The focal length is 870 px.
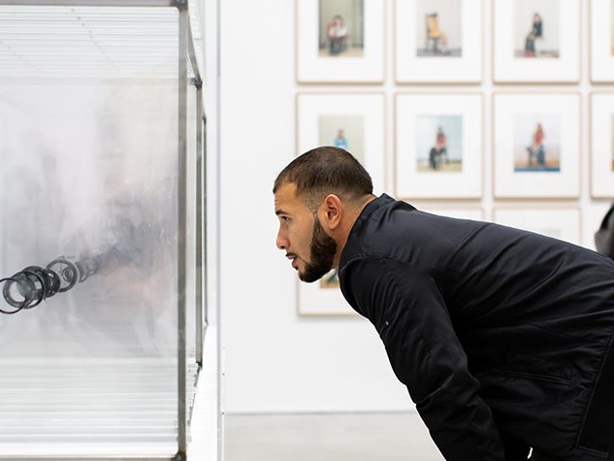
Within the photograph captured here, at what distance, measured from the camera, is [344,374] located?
4.94 meters

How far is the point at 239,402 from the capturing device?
16.1ft

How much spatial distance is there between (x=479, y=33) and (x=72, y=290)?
3963 mm

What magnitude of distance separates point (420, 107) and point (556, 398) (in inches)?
130

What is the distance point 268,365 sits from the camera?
4901 millimetres

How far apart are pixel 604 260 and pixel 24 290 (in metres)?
1.22

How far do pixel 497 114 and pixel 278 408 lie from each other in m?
2.08

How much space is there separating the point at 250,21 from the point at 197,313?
3.18 meters

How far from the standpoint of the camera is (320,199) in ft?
6.05

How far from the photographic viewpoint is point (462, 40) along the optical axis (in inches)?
194

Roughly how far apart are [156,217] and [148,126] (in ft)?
0.48

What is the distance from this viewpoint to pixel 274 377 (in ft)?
16.1

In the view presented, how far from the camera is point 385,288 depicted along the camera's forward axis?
5.52ft

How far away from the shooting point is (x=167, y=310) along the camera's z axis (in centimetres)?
141

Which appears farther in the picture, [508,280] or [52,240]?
[508,280]

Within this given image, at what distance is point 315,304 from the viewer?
192 inches

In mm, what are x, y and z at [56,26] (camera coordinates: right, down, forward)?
(-393, -320, 1350)

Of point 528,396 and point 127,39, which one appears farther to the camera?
point 528,396

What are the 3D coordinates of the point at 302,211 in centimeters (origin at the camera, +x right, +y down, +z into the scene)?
(-1, -4, 185)

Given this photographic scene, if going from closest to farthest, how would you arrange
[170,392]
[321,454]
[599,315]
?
[170,392] → [599,315] → [321,454]

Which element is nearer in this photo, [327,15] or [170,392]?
[170,392]

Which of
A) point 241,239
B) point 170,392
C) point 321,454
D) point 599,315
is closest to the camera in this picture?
point 170,392

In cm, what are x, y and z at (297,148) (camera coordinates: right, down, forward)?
(-5, -46, 488)
